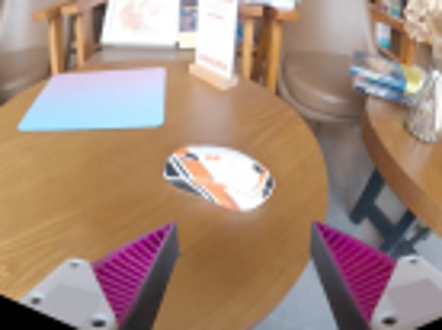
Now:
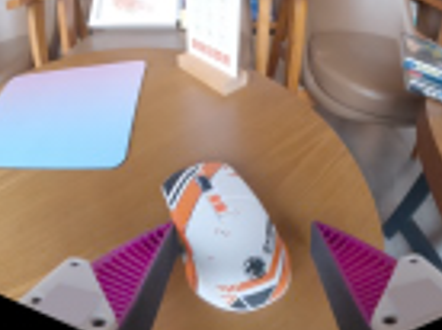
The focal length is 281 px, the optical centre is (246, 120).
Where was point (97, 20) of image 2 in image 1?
[108, 38]
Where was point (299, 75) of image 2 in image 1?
[275, 87]
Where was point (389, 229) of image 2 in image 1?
[357, 214]
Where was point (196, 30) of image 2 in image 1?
[203, 48]
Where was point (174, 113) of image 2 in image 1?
[191, 100]
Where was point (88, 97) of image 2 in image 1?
[127, 89]
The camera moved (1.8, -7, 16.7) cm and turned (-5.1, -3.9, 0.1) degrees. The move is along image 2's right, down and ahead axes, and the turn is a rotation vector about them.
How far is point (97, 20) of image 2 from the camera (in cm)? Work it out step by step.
Same point in image 1: (108, 38)
Lens distortion: too large to triangulate
Depth ≈ 75.2 cm
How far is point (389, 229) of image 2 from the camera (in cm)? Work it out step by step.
Same point in image 1: (357, 214)
Lens distortion: too large to triangulate
Depth ≈ 69.7 cm
